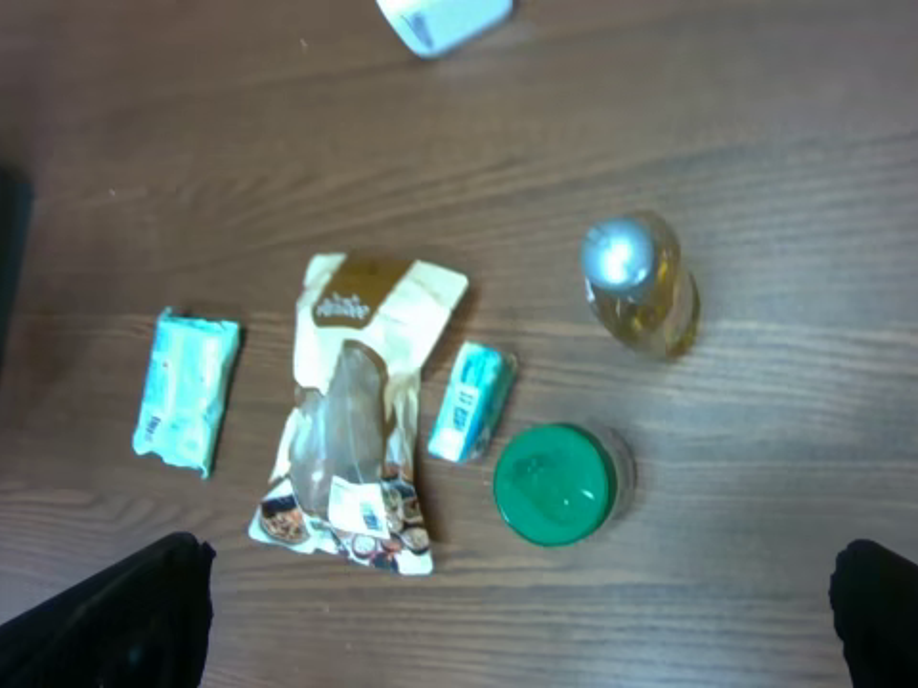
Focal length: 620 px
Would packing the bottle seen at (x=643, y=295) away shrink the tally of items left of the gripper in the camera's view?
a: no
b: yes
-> a
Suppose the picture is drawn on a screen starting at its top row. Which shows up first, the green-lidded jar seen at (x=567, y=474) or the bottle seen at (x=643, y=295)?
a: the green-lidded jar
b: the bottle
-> b
